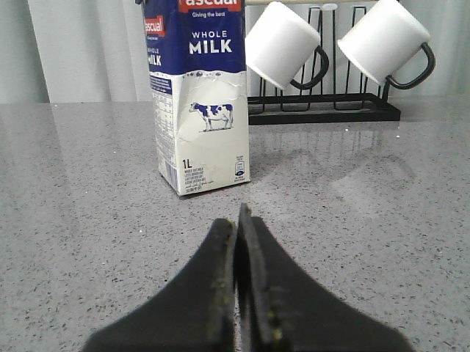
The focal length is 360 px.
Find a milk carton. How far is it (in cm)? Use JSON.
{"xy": [194, 36], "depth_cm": 28.8}
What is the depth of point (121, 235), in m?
0.28
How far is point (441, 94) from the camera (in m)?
0.72
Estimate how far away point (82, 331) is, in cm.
19.9
